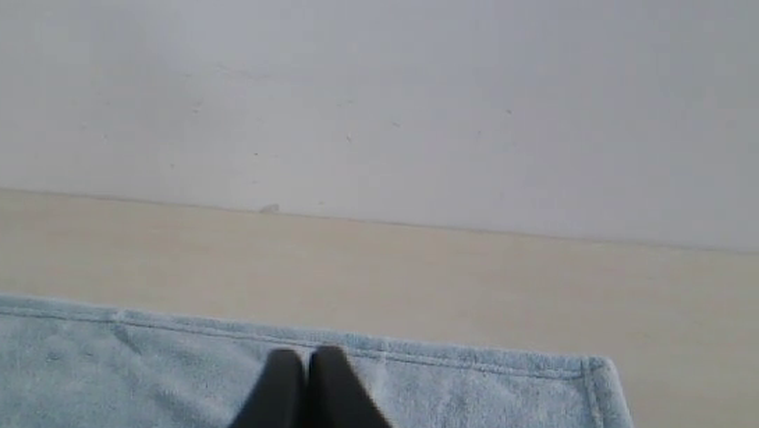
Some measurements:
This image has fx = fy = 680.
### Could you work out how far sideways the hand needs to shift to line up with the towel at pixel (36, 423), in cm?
left by 16.5 centimeters

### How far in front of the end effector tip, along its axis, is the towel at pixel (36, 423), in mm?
255 millimeters

